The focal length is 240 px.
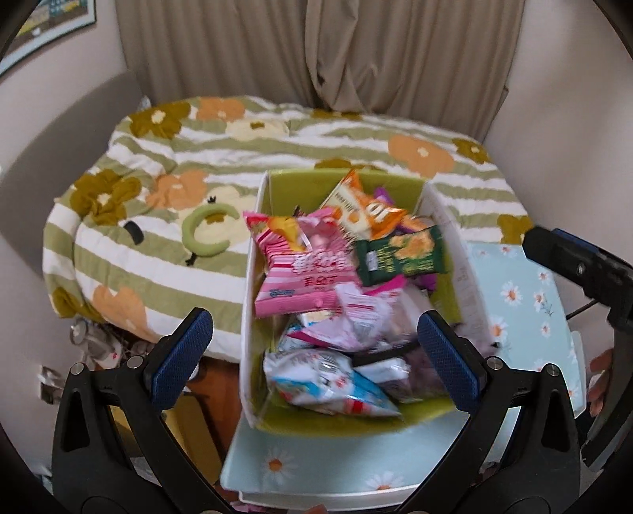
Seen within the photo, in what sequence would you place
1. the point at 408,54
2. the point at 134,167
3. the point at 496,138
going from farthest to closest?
the point at 496,138, the point at 408,54, the point at 134,167

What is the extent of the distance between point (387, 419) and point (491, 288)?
0.342 meters

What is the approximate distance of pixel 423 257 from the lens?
24.3cm

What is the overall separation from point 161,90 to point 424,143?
1.401 m

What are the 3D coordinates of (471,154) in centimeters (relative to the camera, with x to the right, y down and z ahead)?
(76.9, -43.6, 96.0)

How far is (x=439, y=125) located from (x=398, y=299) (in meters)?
1.443

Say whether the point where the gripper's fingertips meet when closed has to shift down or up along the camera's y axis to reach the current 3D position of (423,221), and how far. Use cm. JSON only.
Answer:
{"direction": "up", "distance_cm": 6.9}

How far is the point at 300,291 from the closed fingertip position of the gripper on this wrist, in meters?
0.095

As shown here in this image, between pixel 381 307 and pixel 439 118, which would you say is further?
pixel 439 118

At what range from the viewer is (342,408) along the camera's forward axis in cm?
17.4

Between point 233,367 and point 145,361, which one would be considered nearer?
point 145,361

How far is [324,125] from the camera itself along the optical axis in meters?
0.967

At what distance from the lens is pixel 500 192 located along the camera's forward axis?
2.638 feet

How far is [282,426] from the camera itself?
0.152 meters

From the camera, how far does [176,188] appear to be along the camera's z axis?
29.00 inches

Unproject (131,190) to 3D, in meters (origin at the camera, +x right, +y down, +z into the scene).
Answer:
(-0.626, -0.180, 0.647)

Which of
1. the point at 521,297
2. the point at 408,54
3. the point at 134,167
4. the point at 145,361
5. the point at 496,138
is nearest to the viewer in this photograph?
the point at 145,361

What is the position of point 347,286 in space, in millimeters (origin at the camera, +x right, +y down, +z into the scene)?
(29, 37, 207)

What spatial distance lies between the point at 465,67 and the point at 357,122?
0.784 m

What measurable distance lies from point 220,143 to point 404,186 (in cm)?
76.4

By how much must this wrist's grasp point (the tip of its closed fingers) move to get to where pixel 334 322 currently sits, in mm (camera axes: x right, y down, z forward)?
(18, 36, 77)

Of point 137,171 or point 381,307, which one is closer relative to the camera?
point 381,307

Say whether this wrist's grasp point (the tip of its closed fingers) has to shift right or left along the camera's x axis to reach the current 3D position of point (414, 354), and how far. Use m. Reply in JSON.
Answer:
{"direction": "right", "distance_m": 0.082}

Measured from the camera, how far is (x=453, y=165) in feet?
2.841

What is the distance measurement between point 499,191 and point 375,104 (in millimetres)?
769

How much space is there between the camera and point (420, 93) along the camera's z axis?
3.562 feet

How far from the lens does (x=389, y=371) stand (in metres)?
0.185
